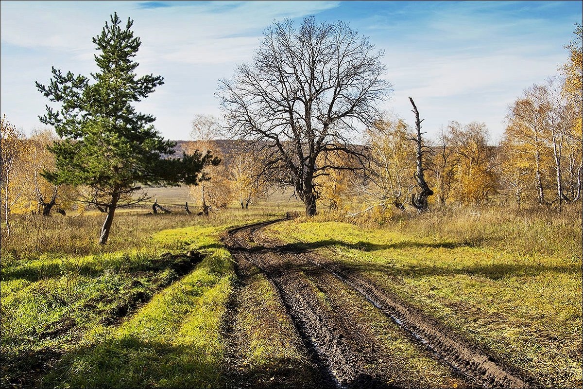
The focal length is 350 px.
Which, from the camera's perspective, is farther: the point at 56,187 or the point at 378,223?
the point at 56,187

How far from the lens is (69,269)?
481 inches

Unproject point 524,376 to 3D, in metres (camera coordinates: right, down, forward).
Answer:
(3.60, 2.80, 5.40)

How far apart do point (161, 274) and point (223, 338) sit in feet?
18.3

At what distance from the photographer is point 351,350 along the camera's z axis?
6.16m

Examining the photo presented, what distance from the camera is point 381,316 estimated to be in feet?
25.3

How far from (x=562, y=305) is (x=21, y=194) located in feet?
123

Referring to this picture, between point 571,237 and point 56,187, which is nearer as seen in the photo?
point 571,237

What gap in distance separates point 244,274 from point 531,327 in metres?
7.86

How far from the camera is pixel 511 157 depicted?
31953 mm

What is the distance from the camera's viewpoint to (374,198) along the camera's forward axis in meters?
22.4

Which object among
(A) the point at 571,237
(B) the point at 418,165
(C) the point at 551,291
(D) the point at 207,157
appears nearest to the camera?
(C) the point at 551,291

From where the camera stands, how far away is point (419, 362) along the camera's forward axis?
5.76 metres

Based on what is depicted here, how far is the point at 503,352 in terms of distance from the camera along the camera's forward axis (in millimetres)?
6082

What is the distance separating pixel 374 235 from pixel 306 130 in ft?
32.9

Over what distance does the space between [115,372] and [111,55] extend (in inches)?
619

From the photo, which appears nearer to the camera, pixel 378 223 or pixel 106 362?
pixel 106 362

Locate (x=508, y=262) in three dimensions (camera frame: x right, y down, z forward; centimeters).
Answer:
(726, 227, 1171)

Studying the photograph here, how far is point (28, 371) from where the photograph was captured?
5055mm

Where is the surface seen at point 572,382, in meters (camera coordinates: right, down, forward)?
(4.26, 2.84, 5.30)

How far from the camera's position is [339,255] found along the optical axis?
14078 mm

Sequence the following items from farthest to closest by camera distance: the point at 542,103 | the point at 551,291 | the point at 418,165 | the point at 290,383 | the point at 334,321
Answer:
the point at 542,103 → the point at 418,165 → the point at 551,291 → the point at 334,321 → the point at 290,383

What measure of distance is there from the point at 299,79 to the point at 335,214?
987cm
